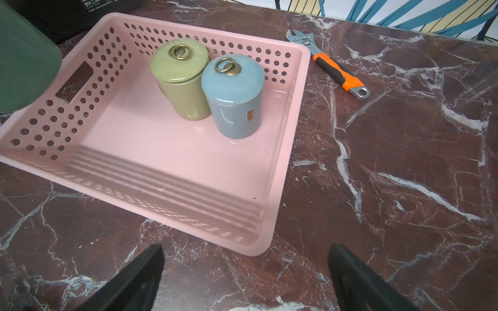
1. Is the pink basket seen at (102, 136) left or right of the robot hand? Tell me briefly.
Left, no doubt.
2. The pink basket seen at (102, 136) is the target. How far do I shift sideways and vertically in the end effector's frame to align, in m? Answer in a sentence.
It's 0.242 m left and 0.021 m down.
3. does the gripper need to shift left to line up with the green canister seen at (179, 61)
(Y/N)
Y
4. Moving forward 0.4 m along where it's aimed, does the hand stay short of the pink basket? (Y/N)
N
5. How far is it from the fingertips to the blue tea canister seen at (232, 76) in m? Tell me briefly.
Roughly 0.178 m.
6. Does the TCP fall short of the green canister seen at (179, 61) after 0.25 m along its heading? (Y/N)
N
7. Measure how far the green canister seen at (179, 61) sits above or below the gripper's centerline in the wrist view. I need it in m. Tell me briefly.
Should be 0.086 m up.
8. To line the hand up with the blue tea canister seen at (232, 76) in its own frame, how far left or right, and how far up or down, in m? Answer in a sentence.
It's 0.016 m left and 0.071 m up.
